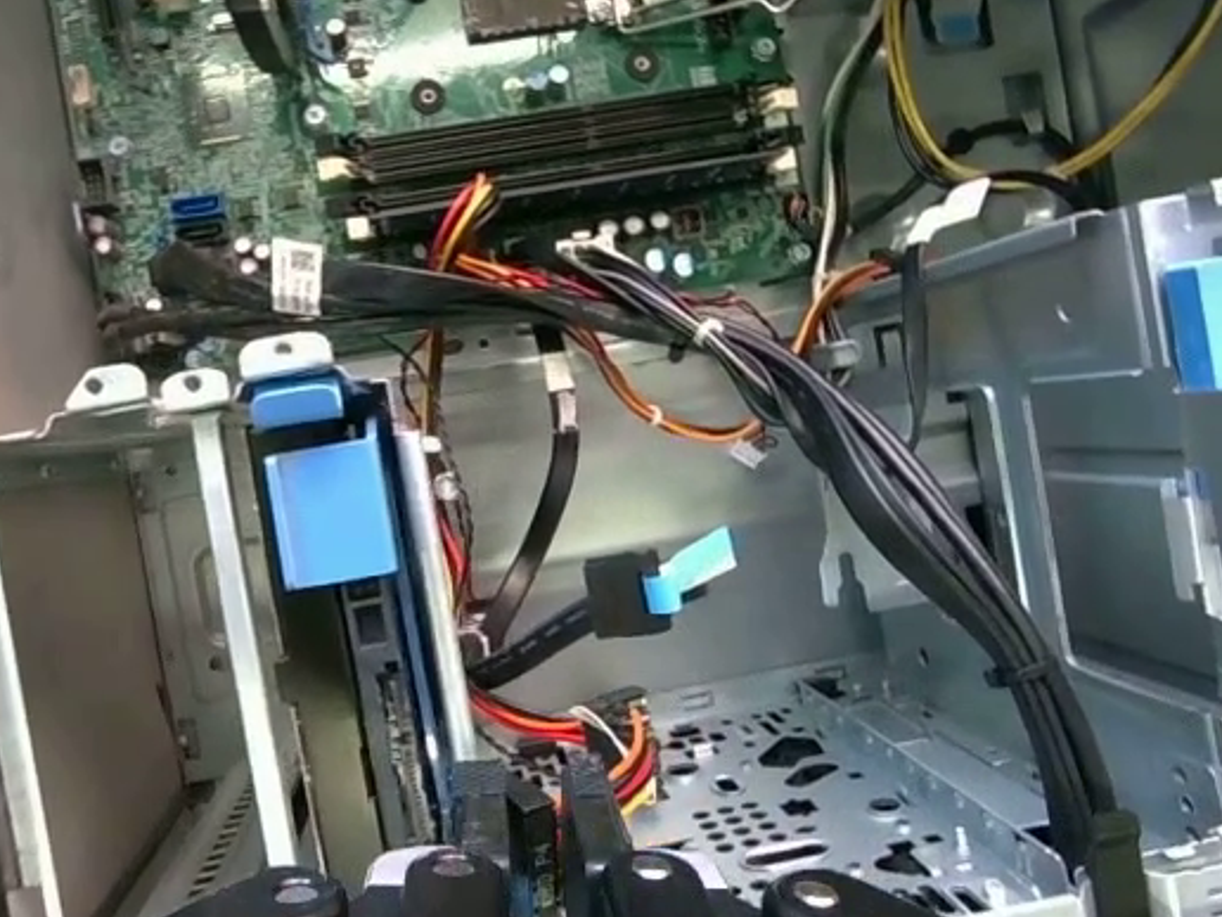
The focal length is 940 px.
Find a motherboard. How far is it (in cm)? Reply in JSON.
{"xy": [309, 39], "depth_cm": 30.5}
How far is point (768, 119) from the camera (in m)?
0.315
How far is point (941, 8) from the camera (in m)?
0.339
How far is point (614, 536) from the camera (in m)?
0.340
